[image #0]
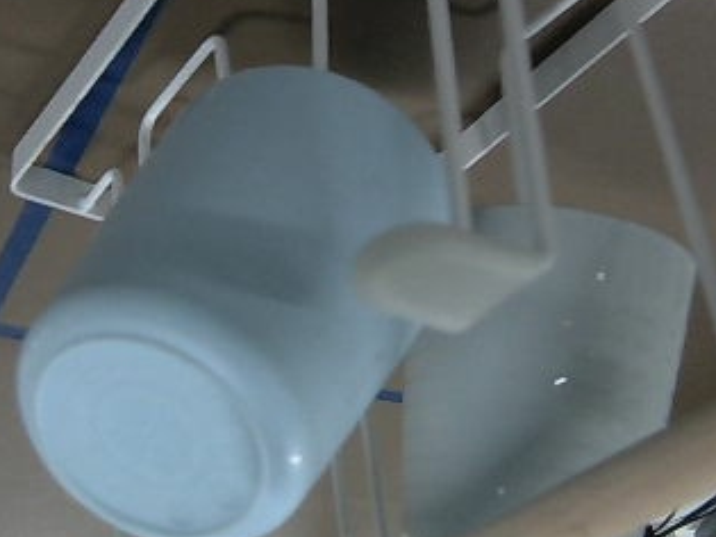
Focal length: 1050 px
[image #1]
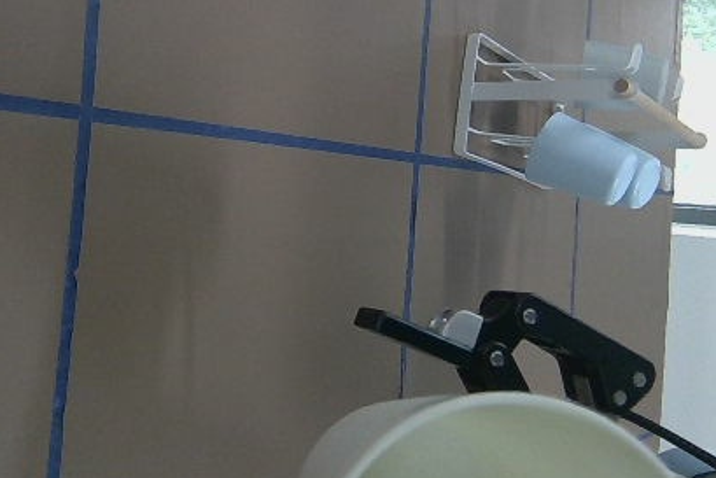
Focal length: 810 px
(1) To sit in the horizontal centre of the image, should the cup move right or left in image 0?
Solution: Right.
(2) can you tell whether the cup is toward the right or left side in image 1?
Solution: Right.
